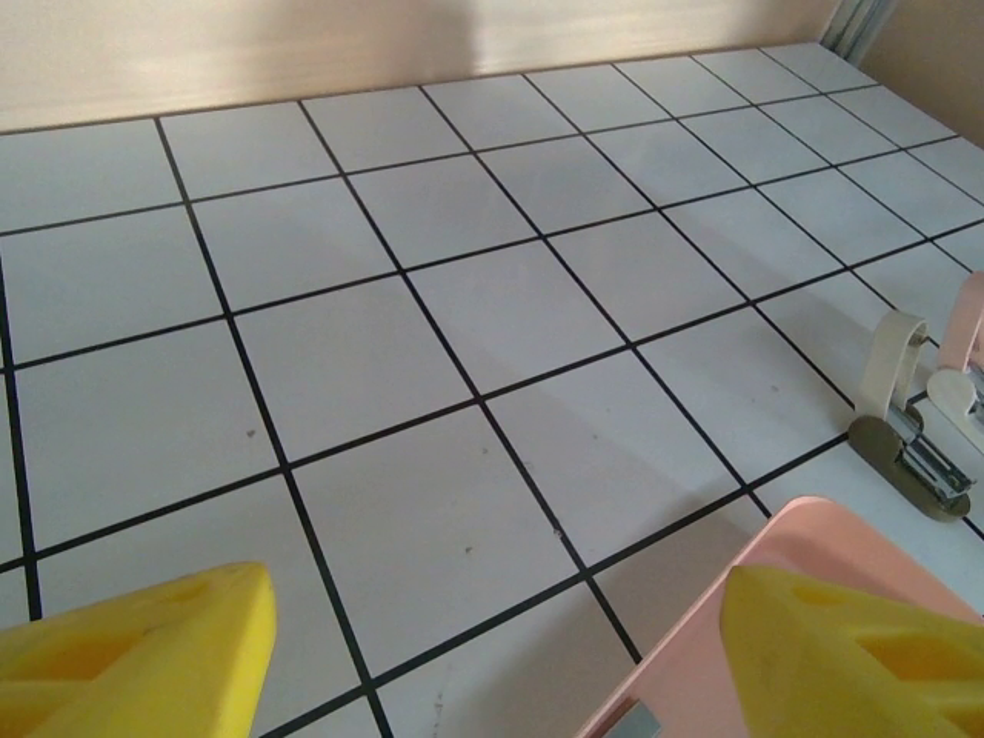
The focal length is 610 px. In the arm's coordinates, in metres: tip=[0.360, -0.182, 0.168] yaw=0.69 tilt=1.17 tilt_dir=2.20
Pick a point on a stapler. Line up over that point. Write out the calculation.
Stapler: pixel (910, 446)
Spot straight below the gripper: below the image
Offset right in the image ~ 0.236 m
Offset up in the image ~ 0.138 m
Image right, in the arm's axes = (cos(yaw), sin(yaw)) = (cos(0.69), sin(0.69)) = (0.771, 0.637)
Image up, in the arm's axes = (-sin(yaw), cos(yaw)) = (-0.637, 0.771)
Move = offset right * image right + offset up * image up = 0.236 * (0.771, 0.637) + 0.138 * (-0.637, 0.771) = (0.094, 0.257) m
Goal = tip + move = (0.360, -0.182) + (0.094, 0.257) = (0.454, 0.075) m
Length of the move = sqrt(0.094**2 + 0.257**2) = 0.274 m
Already lined up (within 0.02 m)? 0.274 >= 0.02, so no
